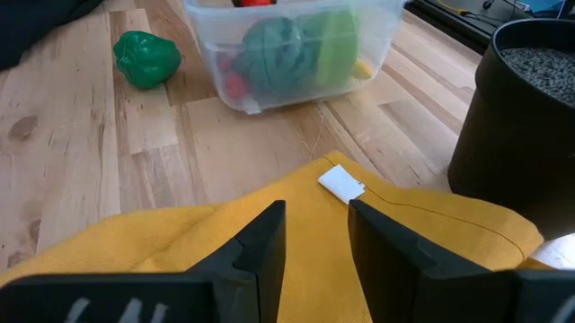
Prompt: How far to the side of the end effector does the small white tag near <341, 183> lie, in m? No need to be exact.
Response: Right 0.02m

Prompt: How far to the side of the end effector does the dark pot near <520, 117> lie, in m? No need to be exact.
Response: Right 0.10m

Prompt: How far to the side of the end effector does the green toy pepper near <146, 58> lie, in m? No need to be exact.
Response: Left 0.13m

Prompt: Tell me how far into the scene the yellow cloth near <296, 228> sits, measured from the camera. I need it in m. No need to be exact.
Response: 0.17m

Prompt: In the direction the gripper is pointing, how far off is the small white tag near <341, 183>, in m? No need to be exact.
Response: 0.08m

Prompt: Move the end effector until it points at the yellow cloth near <296, 228> — how far in each direction, sideways and vertical, in m? No need to be exact.
Response: Left 0.01m; down 0.04m

Prompt: So how far away from us is the dark pot near <520, 117> in this picture, in m? No need to be exact.
Response: 0.14m

